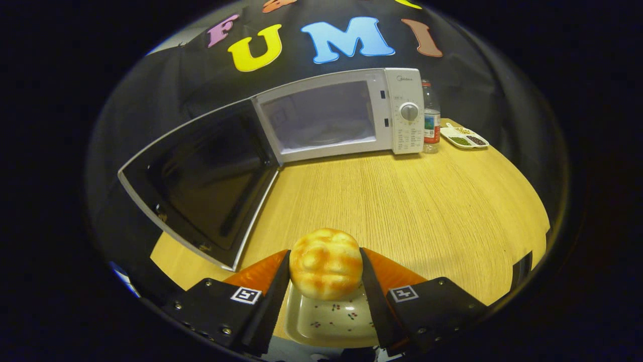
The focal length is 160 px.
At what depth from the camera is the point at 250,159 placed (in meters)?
0.318

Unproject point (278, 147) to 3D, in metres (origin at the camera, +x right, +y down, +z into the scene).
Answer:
(-0.125, -0.121, 0.409)

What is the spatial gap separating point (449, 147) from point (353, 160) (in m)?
0.293

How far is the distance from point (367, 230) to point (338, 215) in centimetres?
6.2

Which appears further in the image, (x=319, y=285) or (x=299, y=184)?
(x=299, y=184)

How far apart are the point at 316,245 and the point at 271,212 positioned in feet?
0.777

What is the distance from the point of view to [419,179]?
1.008ft

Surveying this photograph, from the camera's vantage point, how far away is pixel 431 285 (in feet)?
0.200

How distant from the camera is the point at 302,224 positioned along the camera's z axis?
28.3 centimetres

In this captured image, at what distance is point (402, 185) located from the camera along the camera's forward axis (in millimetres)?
306

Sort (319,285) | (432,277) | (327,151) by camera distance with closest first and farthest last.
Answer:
(319,285) → (432,277) → (327,151)

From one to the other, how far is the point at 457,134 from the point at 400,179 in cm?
33.5

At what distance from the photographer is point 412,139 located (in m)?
0.328

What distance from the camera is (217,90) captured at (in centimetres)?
58.8

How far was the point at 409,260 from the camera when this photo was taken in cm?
18.6

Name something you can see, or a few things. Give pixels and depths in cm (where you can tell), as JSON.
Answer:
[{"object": "white microwave", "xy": [346, 118]}, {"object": "clear plastic bottle", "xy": [431, 120]}, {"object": "light wooden table", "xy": [402, 201], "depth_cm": 27.4}, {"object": "round golden bread bun", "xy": [325, 270], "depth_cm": 10.4}, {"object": "small cream plate", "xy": [329, 322]}, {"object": "small divided dish", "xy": [464, 138]}]

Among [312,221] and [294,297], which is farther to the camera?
[312,221]

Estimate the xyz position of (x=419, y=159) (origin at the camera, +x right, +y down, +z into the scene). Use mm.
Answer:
(232, -81, 358)
